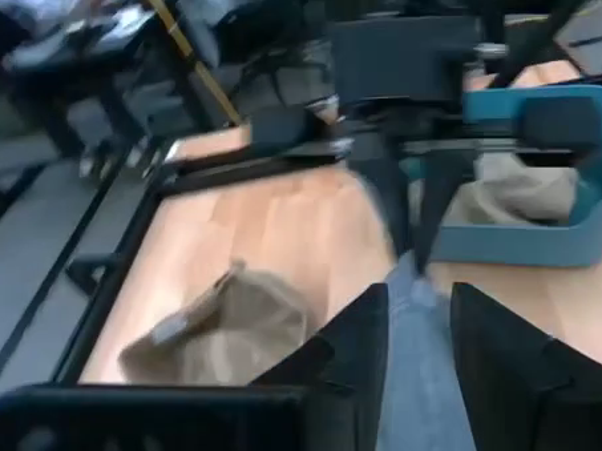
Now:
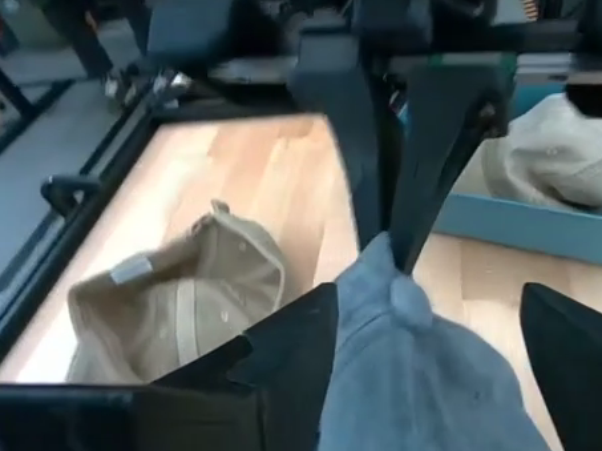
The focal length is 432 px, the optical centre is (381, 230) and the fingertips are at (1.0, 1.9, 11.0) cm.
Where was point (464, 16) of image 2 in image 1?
[449, 120]
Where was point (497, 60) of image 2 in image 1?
[470, 145]
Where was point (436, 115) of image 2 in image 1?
[436, 178]
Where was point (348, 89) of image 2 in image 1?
[381, 165]
